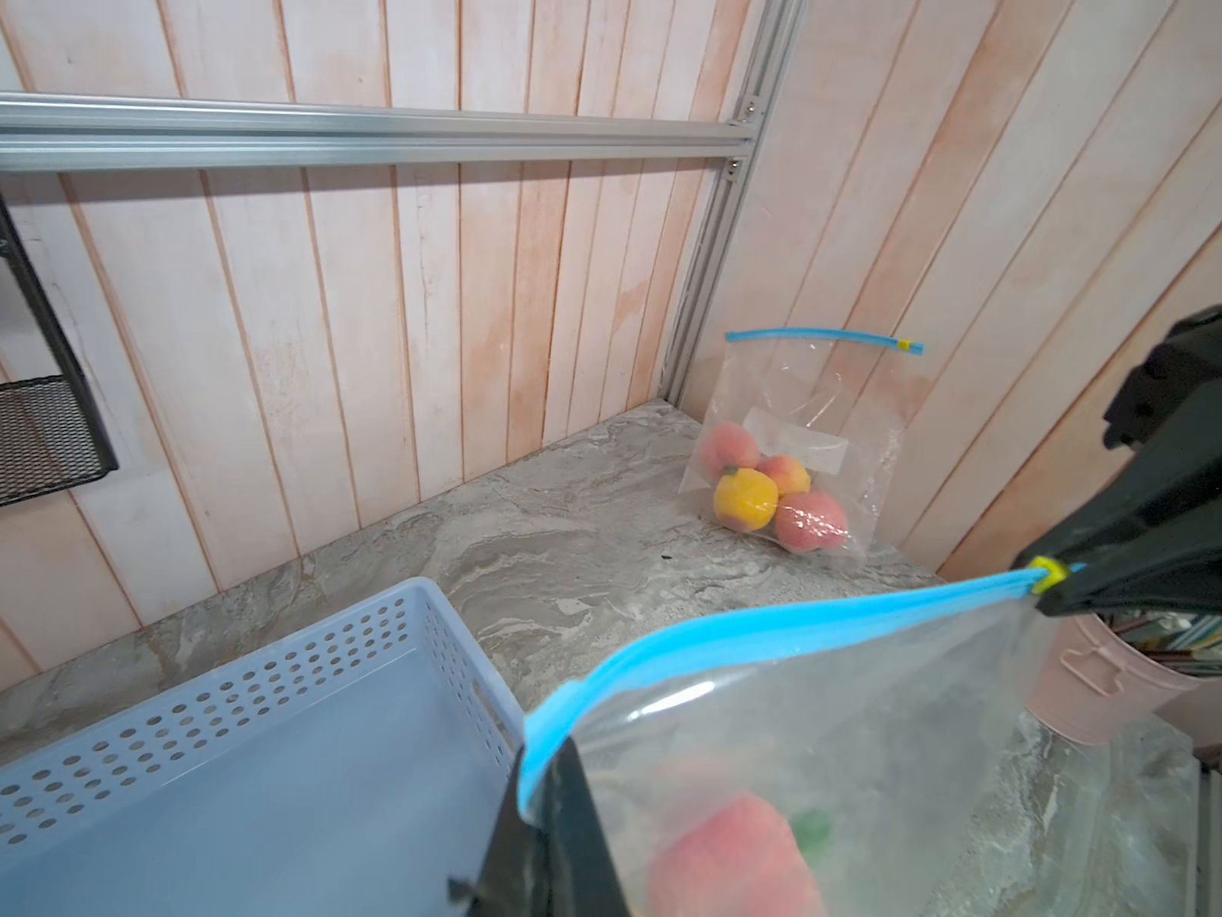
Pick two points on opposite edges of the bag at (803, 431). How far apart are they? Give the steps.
Actual size ≈ 27.8 cm
Edges: (771, 539), (835, 330)
Size in pixels = √((835 − 771)² + (539 − 330)²) = 219 px
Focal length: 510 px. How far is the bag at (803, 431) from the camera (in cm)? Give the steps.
Depth = focal length × actual size / size in pixels = 510 × 27.8 / 219 = 64.7 cm
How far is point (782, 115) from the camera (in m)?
0.628
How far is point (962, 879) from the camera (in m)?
0.391
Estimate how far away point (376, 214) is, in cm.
43.3
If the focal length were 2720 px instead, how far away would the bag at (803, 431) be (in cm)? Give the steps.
Depth = focal length × actual size / size in pixels = 2720 × 27.8 / 219 = 345.3 cm
